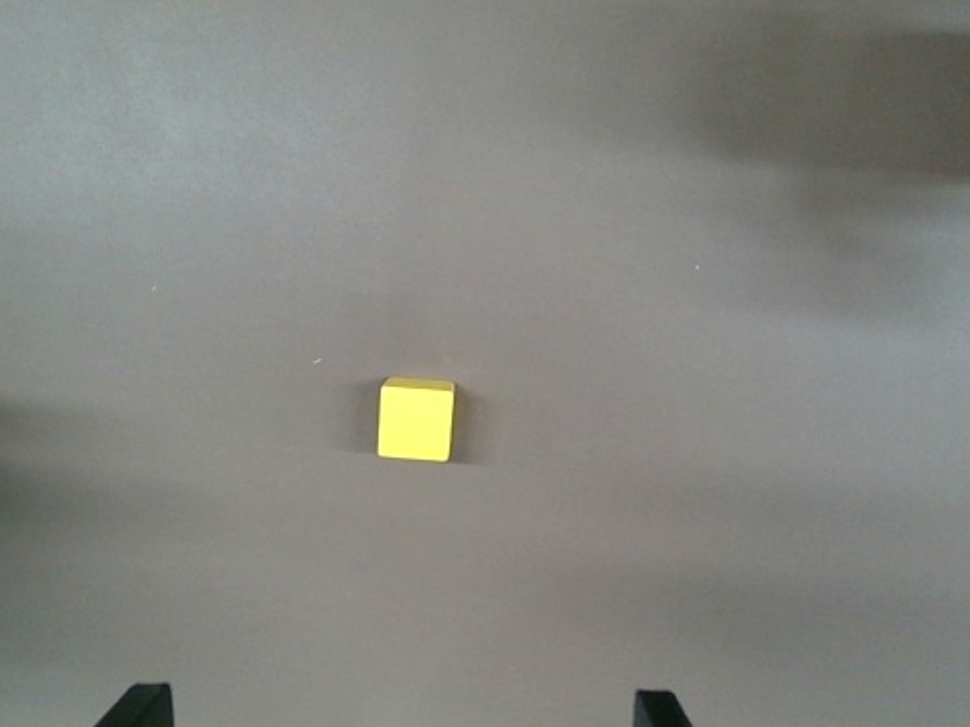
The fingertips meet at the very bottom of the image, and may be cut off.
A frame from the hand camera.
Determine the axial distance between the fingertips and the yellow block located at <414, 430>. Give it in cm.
38.6
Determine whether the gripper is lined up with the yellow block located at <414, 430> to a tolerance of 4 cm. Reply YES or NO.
YES
